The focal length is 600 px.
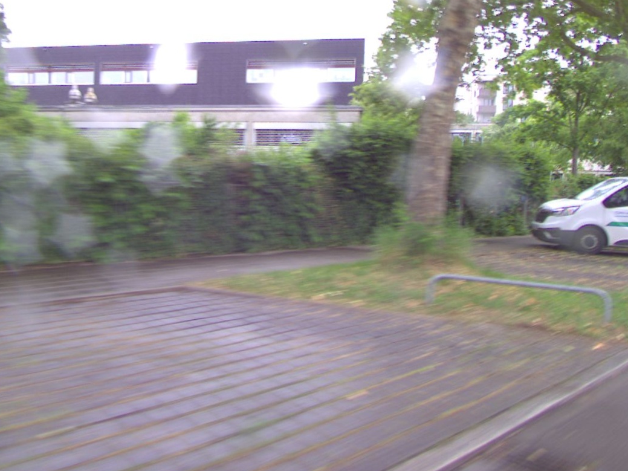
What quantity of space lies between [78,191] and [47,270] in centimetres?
130

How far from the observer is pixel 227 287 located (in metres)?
7.69

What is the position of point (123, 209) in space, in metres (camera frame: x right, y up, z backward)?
(-3.15, 0.40, -9.57)

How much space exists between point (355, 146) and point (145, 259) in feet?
20.1

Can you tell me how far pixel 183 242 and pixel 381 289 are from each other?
401 cm

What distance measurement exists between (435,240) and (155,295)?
13.3 ft

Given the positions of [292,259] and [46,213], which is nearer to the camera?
[46,213]

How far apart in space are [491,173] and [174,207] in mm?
11550

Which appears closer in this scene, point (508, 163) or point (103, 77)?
point (508, 163)

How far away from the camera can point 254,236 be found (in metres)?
11.5

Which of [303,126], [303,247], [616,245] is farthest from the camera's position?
[303,126]

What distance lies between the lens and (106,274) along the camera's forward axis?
25.8ft

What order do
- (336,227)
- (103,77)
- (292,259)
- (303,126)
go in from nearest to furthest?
(292,259) < (336,227) < (303,126) < (103,77)

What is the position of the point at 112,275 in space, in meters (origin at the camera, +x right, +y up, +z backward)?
(-2.78, -0.54, -8.02)

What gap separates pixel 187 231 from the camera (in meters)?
10.5

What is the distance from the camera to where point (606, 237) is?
51.6 ft

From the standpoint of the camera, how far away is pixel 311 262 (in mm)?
10326

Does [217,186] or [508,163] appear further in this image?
[508,163]

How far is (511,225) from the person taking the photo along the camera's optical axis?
1994 cm

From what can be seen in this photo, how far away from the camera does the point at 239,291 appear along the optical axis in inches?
297

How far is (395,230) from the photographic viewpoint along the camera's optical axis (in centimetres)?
942

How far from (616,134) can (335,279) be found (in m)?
28.4

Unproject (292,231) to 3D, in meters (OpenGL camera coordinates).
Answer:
(-0.46, 0.08, -12.53)
